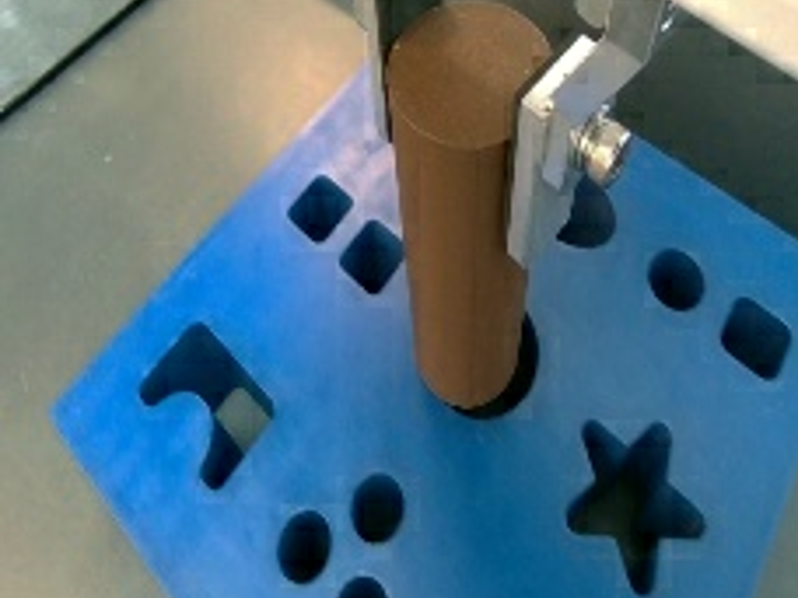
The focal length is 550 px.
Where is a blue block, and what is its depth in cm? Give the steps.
Location: (355, 557)
Edges: (132, 321), (769, 545)
Span in pixels = √((769 - 132)² + (545 - 321)²) = 675 px
Real span ≈ 24.4 cm
Depth = focal length · real span / span in pixels = 550 · 24.4 / 675 = 19.9 cm
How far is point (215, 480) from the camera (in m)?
0.20
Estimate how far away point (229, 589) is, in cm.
17.9
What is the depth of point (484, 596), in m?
0.17
